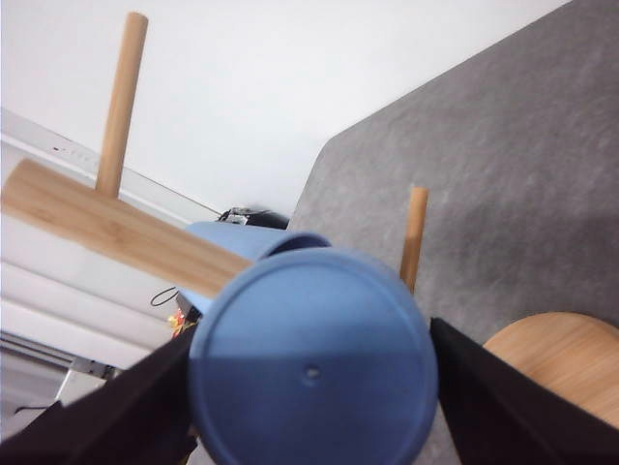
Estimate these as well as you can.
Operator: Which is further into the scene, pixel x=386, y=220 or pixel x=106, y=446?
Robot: pixel x=386, y=220
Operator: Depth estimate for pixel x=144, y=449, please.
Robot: 8.7 centimeters
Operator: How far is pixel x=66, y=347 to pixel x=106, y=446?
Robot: 223.6 centimeters
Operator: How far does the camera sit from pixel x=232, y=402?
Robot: 9.6 centimeters
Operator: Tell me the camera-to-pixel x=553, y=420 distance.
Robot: 7.6 centimeters
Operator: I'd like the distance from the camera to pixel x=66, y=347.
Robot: 196.6 centimeters
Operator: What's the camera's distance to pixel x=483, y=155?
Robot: 48.5 centimeters
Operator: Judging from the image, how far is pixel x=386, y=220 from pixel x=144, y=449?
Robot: 54.1 centimeters
